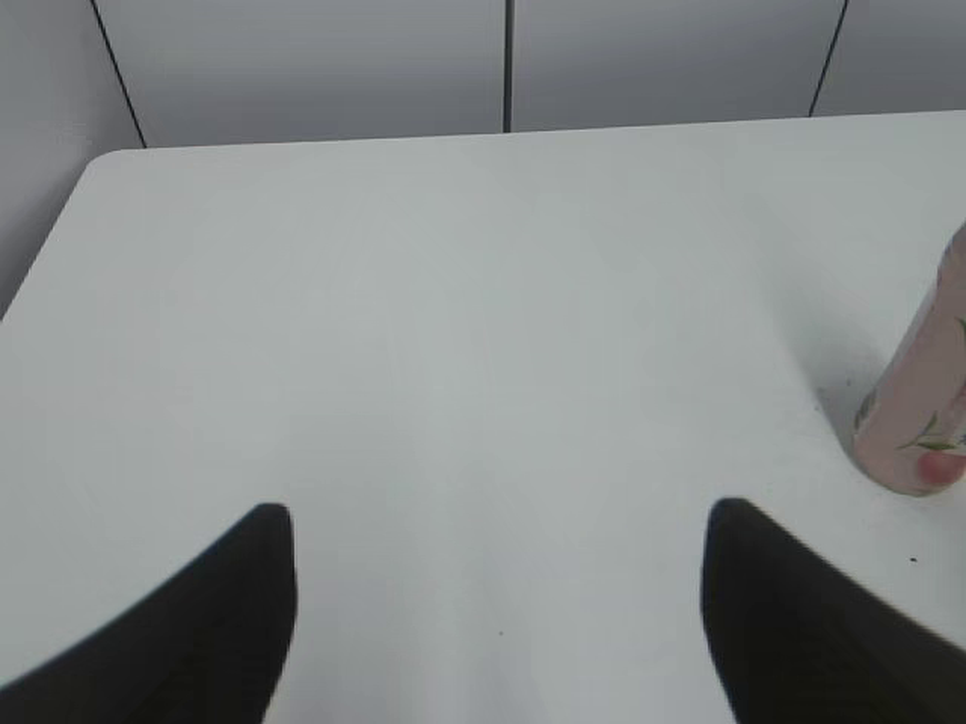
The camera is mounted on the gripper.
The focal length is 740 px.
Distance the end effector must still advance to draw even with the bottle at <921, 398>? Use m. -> Approximately 0.235m.
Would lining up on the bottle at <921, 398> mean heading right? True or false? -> True.
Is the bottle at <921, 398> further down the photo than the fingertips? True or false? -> False.
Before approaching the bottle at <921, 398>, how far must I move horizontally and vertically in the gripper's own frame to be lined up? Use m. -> Right by 0.211m; down by 0.085m.
